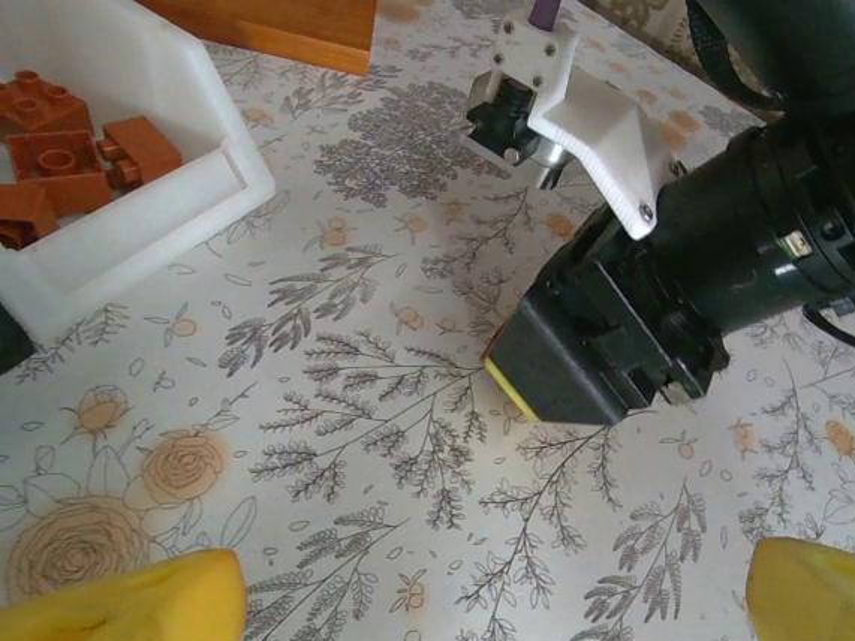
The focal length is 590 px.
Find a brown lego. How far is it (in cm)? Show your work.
Position in the image: (54, 160)
Edge pixels: (50, 133), (70, 213)
Size in pixels = sqrt((70 - 50)^2 + (213 - 133)^2) = 82 px
True size ≈ 3.7 cm
Depth = focal length * true size / size in pixels = 590 * 3.7 / 82 = 26.6 cm
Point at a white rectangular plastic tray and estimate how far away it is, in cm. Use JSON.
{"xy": [122, 59], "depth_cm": 25.0}
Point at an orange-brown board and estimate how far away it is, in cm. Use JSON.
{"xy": [327, 33], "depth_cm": 38.4}
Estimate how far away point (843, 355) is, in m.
0.37
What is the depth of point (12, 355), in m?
0.19
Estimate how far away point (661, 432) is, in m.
0.29
